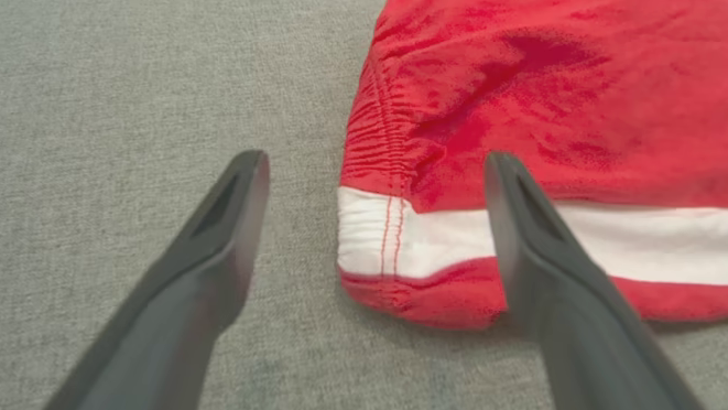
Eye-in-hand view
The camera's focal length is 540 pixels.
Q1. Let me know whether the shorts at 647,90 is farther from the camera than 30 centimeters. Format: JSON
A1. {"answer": false}

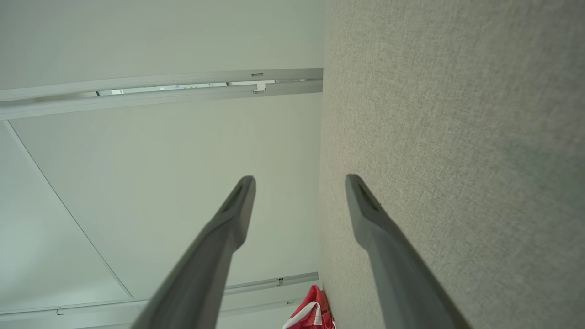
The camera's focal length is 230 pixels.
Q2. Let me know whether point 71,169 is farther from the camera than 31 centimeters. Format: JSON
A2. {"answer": true}

